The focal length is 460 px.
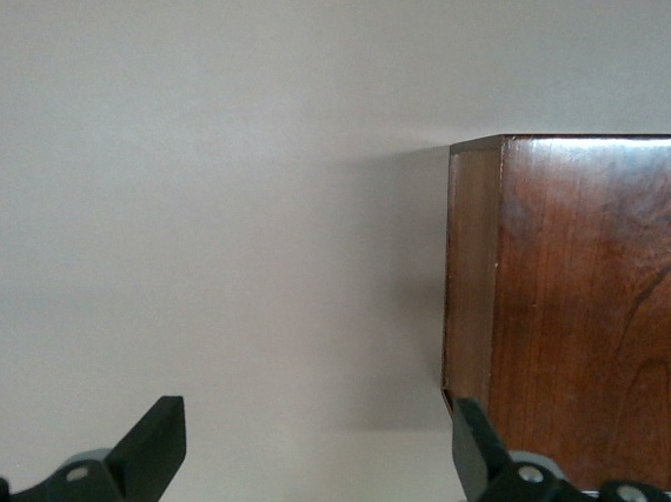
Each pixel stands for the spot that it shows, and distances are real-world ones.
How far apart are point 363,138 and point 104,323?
443 millimetres

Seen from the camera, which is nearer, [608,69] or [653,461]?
[653,461]

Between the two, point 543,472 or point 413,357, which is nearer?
point 543,472

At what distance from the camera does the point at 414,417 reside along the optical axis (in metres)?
0.658

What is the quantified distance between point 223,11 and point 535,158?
42.4 centimetres

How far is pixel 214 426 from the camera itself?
67.0cm

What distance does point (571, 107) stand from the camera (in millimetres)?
576

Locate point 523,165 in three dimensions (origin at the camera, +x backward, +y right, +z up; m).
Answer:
(-0.386, 0.161, 0.074)

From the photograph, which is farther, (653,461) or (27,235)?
(27,235)

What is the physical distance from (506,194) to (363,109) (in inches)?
10.24

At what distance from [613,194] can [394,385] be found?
0.390 m

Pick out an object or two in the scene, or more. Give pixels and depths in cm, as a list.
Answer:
- box (603, 303): 40.4 cm

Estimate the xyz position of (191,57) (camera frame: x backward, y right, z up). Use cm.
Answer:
(-58.0, -18.3, 24.7)

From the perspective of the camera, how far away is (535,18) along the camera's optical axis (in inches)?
21.98

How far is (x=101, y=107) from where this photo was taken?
59.5 centimetres

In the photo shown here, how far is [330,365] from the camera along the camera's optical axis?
64.8 cm

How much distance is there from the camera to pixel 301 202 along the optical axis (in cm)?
60.9

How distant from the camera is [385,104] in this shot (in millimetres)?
582
